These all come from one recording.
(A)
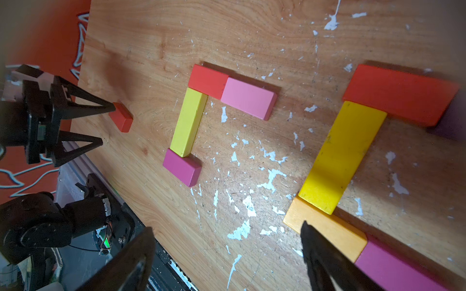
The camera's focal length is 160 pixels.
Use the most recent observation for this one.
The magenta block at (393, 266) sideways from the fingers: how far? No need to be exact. 12 cm to the right.
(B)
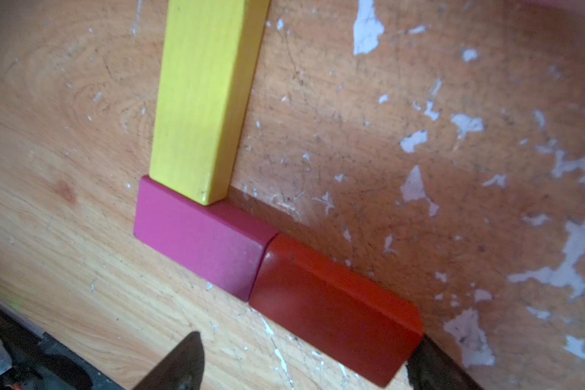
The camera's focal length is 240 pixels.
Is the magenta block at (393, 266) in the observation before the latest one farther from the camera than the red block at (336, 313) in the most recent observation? Yes.
